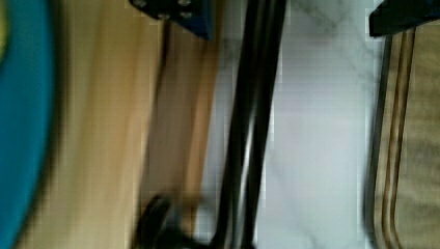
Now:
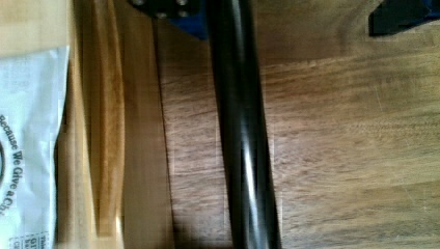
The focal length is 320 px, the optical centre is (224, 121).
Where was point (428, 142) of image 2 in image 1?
out of view
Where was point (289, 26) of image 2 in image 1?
out of view
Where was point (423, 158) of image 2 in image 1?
out of view
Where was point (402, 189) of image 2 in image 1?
out of view
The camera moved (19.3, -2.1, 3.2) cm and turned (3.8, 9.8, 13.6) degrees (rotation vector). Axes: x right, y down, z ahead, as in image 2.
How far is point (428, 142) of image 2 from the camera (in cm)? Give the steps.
Same point in image 1: out of view, so can't triangulate
Estimated depth ≈ 20.9 cm
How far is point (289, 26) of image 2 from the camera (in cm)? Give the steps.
Same point in image 1: out of view, so can't triangulate
Estimated depth ≈ 21.3 cm
